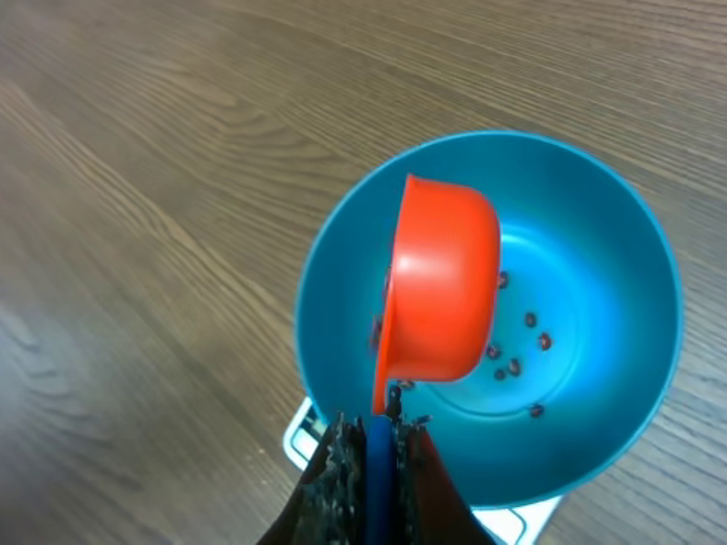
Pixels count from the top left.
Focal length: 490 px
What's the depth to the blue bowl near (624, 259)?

Roughly 22.0 cm

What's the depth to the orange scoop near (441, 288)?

Roughly 12.1 cm

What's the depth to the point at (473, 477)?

Roughly 21.4 cm

